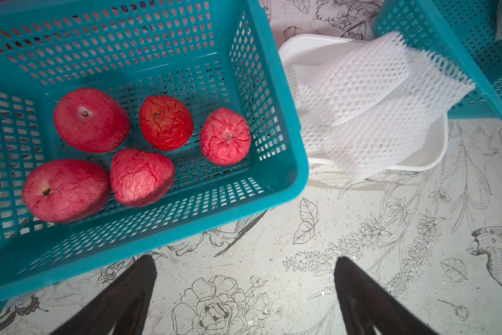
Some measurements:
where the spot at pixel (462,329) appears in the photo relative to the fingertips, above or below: below
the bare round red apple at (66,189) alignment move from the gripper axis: 19.3 cm left, 3.8 cm down
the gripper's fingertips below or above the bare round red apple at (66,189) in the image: below
